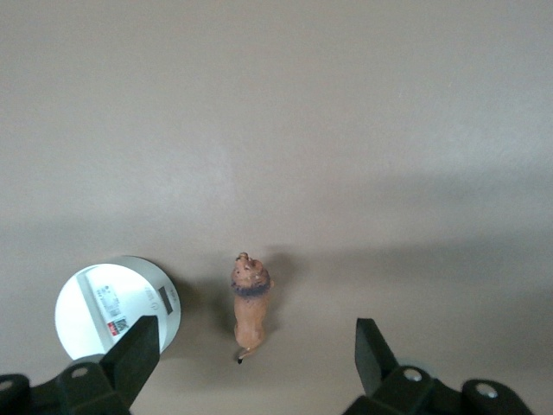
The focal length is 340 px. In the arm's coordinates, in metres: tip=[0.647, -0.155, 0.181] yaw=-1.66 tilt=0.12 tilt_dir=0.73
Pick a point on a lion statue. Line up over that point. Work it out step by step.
Lion statue: pixel (249, 304)
Going straight down, the gripper lands at: (285, 269)
Error right in the picture: about -0.027 m
Error up in the picture: about -0.020 m
Picture right, in the arm's axes = (cos(yaw), sin(yaw)) = (cos(-1.66), sin(-1.66)) = (-0.089, -0.996)
Picture up, in the arm's axes = (-sin(yaw), cos(yaw)) = (0.996, -0.089)
Move = error right * picture right + error up * picture up = -0.027 * (-0.089, -0.996) + (-0.020) * (0.996, -0.089) = (-0.018, 0.029) m
Target = tip + move = (0.647, -0.155) + (-0.018, 0.029) = (0.629, -0.126) m
Distance to move = sqrt((-0.018)^2 + 0.029^2) = 0.034 m
Lined up to begin with (within 0.02 m)? 0.034 >= 0.02, so no
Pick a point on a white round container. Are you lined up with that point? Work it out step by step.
White round container: pixel (117, 306)
Going straight down, the gripper lands at: (285, 269)
Error right in the picture: about -0.163 m
Error up in the picture: about -0.030 m
Picture right, in the arm's axes = (cos(yaw), sin(yaw)) = (cos(-1.66), sin(-1.66)) = (-0.089, -0.996)
Picture up, in the arm's axes = (-sin(yaw), cos(yaw)) = (0.996, -0.089)
Move = error right * picture right + error up * picture up = -0.163 * (-0.089, -0.996) + (-0.030) * (0.996, -0.089) = (-0.015, 0.165) m
Target = tip + move = (0.647, -0.155) + (-0.015, 0.165) = (0.632, 0.010) m
Distance to move = sqrt((-0.015)^2 + 0.165^2) = 0.166 m
Lined up (within 0.02 m)? 0.166 >= 0.02, so no
